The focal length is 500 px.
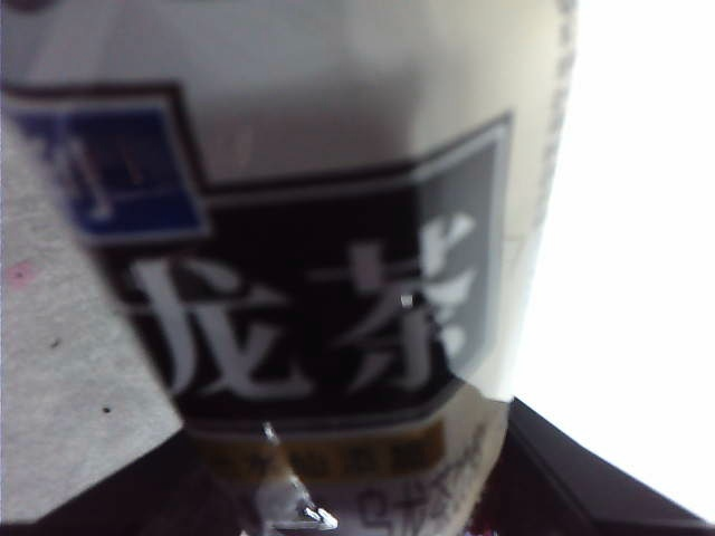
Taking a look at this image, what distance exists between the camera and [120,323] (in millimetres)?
239

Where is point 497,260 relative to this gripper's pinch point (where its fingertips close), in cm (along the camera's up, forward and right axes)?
(3.2, 7.4, 5.0)

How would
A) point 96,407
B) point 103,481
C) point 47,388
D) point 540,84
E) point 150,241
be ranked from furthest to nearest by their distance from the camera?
point 96,407 → point 47,388 → point 540,84 → point 103,481 → point 150,241

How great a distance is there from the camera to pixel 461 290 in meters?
0.07

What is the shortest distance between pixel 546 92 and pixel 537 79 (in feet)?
0.08

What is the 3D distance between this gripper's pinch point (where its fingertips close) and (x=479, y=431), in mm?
45

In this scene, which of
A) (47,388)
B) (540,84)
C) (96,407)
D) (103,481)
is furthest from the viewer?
(96,407)

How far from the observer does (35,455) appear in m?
0.23

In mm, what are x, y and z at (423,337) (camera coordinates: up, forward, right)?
(-9, 62, 7)

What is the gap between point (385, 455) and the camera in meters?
0.07

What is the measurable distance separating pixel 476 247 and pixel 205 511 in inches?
2.37

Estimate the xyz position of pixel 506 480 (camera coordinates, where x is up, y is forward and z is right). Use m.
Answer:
(-0.039, 0.092, 0.026)

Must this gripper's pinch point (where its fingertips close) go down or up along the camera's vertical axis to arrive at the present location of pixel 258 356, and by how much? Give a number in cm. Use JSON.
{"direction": "up", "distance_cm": 1.9}

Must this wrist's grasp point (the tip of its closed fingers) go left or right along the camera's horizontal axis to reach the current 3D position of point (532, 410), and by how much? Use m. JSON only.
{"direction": "right", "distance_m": 0.032}

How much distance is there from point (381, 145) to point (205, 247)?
0.070ft

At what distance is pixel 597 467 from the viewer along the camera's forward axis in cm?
7.9

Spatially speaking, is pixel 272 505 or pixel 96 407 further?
pixel 96 407

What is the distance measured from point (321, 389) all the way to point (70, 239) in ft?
0.60

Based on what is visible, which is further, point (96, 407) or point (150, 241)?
point (96, 407)

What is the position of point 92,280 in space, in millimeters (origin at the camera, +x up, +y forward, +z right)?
(-6, 219, -118)

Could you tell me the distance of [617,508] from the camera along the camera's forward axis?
6.9 cm

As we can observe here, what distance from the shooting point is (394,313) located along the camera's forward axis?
0.06 metres

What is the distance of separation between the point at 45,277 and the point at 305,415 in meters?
0.18

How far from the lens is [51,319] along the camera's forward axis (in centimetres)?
21.1

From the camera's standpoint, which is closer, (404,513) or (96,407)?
(404,513)

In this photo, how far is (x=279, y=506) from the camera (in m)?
0.07
